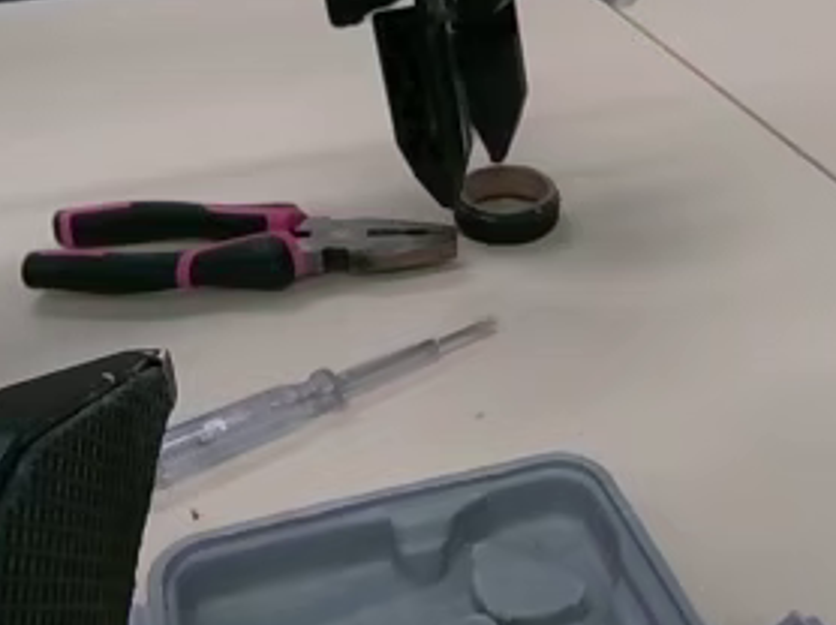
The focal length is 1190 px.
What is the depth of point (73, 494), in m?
0.079
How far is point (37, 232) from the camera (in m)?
0.464
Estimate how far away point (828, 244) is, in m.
0.445
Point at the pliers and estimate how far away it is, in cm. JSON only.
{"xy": [257, 244], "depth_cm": 42.0}
